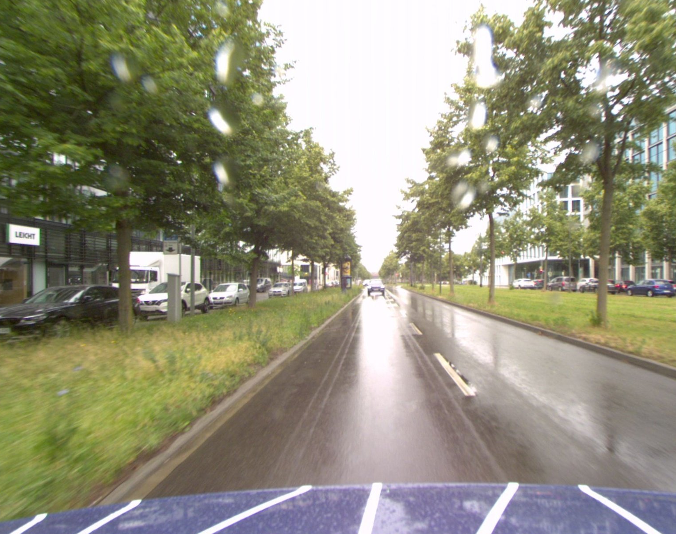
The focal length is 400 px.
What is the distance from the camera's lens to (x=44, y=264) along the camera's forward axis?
2545cm

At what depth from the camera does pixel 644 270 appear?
5836 cm

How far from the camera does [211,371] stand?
613 centimetres

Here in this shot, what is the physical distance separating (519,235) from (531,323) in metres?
39.5

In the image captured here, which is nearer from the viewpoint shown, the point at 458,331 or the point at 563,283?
the point at 458,331

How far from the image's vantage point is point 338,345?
1023 cm

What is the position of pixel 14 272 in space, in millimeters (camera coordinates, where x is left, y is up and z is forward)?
(17787, -374, 24528)

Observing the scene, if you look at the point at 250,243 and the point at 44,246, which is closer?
the point at 250,243

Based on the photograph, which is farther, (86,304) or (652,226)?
(652,226)

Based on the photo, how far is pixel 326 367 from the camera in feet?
25.2

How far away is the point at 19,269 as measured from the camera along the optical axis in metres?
24.5

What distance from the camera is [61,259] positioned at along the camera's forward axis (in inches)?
1053

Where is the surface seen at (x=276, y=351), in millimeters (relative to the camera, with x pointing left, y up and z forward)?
(1254, -1828, 8822)

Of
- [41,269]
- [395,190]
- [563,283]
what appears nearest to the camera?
[395,190]

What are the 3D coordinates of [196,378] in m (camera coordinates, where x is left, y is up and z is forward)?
(1.94, -1.59, 5.87)

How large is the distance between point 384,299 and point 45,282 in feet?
95.9

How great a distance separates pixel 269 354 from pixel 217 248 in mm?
9853

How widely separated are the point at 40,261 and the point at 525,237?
45379 mm

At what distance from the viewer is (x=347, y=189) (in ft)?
69.4

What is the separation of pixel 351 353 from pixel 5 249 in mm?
25187

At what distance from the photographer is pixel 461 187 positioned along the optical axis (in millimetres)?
19447

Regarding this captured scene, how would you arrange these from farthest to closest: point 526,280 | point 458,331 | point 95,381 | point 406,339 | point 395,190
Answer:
point 526,280
point 395,190
point 458,331
point 406,339
point 95,381

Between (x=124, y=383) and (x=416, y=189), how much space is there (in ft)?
54.2
